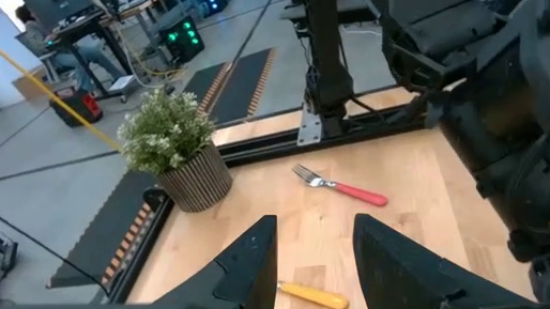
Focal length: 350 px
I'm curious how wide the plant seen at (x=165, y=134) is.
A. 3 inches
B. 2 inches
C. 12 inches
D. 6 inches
D
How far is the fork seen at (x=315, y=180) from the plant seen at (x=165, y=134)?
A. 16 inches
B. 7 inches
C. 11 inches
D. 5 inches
C
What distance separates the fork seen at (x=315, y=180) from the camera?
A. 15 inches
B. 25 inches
B
